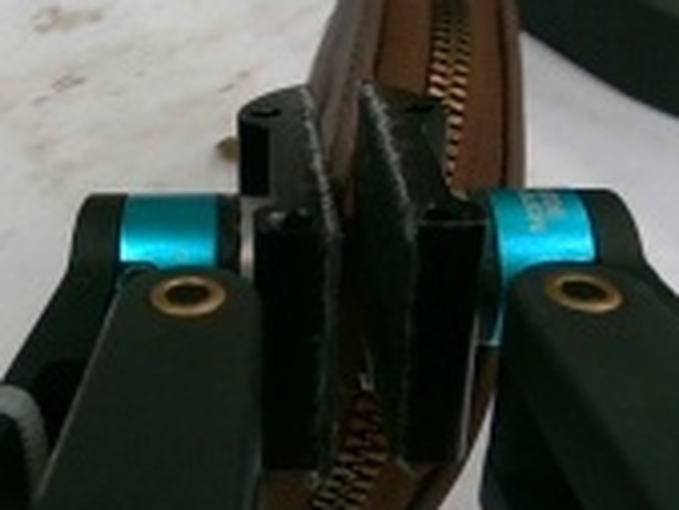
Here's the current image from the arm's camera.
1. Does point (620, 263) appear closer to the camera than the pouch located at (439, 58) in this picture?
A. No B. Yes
B
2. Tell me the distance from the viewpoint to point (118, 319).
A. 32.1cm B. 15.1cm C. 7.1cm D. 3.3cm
C
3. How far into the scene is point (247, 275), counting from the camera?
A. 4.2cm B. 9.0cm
B
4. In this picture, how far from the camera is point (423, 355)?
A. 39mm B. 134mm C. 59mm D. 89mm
D
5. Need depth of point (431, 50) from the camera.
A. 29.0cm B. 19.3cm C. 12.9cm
C
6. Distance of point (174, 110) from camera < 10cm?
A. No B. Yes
A
